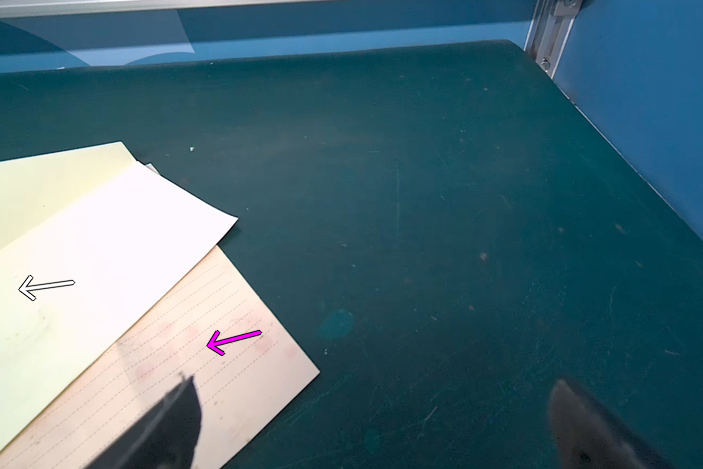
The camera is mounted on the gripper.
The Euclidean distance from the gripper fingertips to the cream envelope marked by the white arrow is 0.232 m.
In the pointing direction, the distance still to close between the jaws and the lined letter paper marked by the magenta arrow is 0.075 m.
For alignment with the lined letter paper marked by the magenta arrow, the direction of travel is left.
